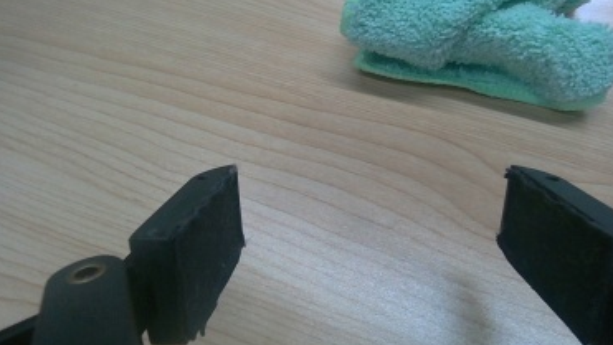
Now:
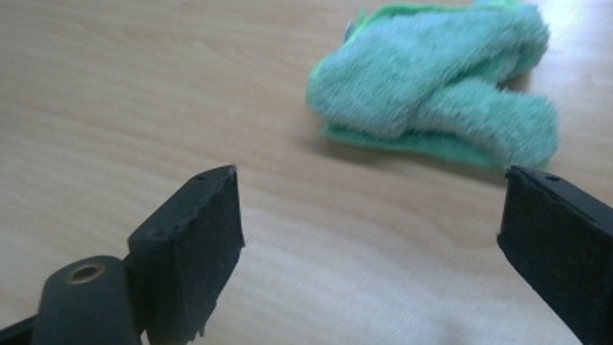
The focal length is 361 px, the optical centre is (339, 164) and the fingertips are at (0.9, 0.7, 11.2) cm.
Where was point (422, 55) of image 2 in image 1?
out of view
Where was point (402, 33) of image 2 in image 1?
out of view
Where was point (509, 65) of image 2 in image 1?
out of view
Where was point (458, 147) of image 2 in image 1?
[504, 81]
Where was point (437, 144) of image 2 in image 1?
[480, 78]
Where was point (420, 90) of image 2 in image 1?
[470, 11]
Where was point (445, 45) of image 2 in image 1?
out of view
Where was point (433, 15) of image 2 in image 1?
out of view
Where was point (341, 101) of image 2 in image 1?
[381, 23]
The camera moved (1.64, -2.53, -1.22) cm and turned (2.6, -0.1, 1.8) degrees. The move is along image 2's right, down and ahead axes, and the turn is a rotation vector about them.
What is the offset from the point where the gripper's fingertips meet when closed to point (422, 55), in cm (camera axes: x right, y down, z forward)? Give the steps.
Same point in image 1: out of view, so can't triangulate
Depth: about 17.1 cm
Right of the camera = (x - centre x) * depth / focal length = (422 - 339) * 17.1 / 361 = 3.9 cm
Down from the camera = (y - centre y) * depth / focal length = (55 - 164) * 17.1 / 361 = -5.2 cm
From the fingertips = (right, down, depth) - fingertips = (3.9, -5.2, 17.1) - (0.9, 0.7, 11.2) = (3.0, -5.9, 5.9) cm
Would closing now pinch that exact spot? no
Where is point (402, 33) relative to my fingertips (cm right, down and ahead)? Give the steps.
Same point in image 1: out of view, so can't triangulate
Depth: about 18.2 cm
Right of the camera = (x - centre x) * depth / focal length = (402 - 339) * 18.2 / 361 = 3.2 cm
Down from the camera = (y - centre y) * depth / focal length = (33 - 164) * 18.2 / 361 = -6.6 cm
From the fingertips = (right, down, depth) - fingertips = (3.2, -6.6, 18.2) - (0.9, 0.7, 11.2) = (2.3, -7.3, 7.0) cm
Would closing now pinch that exact spot? no
